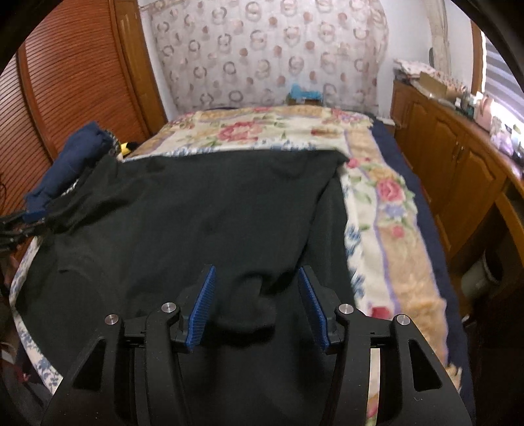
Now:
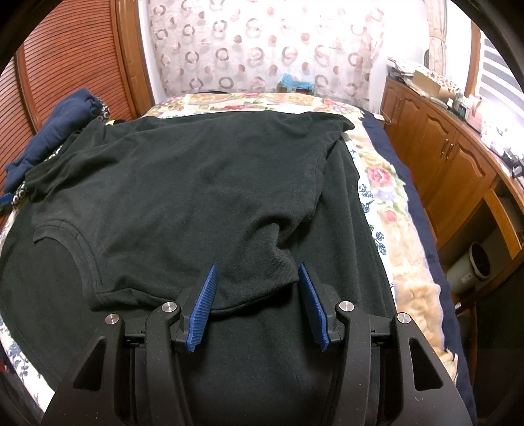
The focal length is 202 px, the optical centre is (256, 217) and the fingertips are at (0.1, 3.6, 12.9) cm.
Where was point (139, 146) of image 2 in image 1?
[149, 188]
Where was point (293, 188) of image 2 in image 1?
[282, 241]
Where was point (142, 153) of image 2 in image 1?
[152, 195]
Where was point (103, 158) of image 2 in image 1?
[118, 200]
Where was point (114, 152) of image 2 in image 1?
[127, 194]
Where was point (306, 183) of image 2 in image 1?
[293, 236]
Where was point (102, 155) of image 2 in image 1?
[116, 197]
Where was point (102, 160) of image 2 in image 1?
[116, 202]
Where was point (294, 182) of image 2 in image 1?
[284, 235]
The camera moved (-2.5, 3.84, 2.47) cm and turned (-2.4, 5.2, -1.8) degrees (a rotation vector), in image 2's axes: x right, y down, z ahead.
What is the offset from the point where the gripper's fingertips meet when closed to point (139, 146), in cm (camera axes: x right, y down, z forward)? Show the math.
In image 1: (149, 188)
Lens distortion: too large to triangulate
Depth by eye ≈ 22.2 cm
Right of the camera ≈ -15.4 cm
Down from the camera ≈ -9.3 cm
From the fingertips = (right, down, depth) - fingertips = (-15.4, -9.3, 22.2) - (0.1, 3.6, 12.9) = (-15.5, -12.9, 9.3) cm
Would closing now pinch that exact spot? no
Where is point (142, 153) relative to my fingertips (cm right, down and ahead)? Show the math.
In image 1: (152, 195)
Lens distortion: too large to triangulate
Depth by eye ≈ 21.3 cm
Right of the camera ≈ -14.1 cm
Down from the camera ≈ -7.9 cm
From the fingertips = (right, down, depth) - fingertips = (-14.1, -7.9, 21.3) - (0.1, 3.6, 12.9) = (-14.2, -11.5, 8.4) cm
Would closing now pinch that exact spot? no
